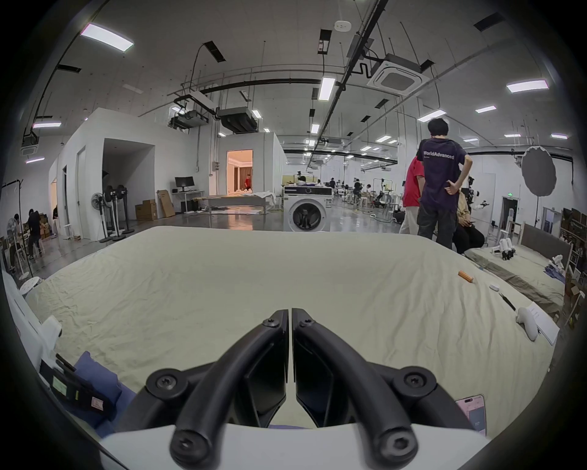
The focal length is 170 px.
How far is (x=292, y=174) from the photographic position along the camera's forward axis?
7.762 meters

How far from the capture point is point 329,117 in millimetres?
5658

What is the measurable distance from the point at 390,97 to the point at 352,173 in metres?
4.177

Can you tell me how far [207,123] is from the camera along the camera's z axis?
5177 mm

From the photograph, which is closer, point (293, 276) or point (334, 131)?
point (293, 276)

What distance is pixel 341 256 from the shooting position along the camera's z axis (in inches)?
26.68

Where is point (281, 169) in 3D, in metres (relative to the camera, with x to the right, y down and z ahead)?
(-0.586, -3.069, 7.697)

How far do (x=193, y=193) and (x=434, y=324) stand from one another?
7.128m

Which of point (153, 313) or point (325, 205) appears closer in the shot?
point (153, 313)

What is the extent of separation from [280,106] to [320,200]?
326.01 inches

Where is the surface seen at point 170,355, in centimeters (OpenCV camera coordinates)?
(-22.2, 21.6, 20.9)

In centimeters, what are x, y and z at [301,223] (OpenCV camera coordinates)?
(9.7, -15.7, 222.3)

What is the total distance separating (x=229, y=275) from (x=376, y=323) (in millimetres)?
431

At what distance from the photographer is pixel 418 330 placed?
0.275 metres

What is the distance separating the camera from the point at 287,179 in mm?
7465

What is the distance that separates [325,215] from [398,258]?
1.505 meters

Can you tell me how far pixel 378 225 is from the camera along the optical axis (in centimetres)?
415.5

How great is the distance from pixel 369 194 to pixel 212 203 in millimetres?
7096

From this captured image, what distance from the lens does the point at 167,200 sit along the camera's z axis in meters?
4.605

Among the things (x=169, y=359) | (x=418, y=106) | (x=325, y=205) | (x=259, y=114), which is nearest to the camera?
(x=169, y=359)

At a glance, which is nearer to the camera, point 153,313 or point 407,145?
point 153,313

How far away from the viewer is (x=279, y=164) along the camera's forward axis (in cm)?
752.9

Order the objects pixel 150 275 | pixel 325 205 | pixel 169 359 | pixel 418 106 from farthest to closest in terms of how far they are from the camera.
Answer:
pixel 418 106
pixel 325 205
pixel 150 275
pixel 169 359
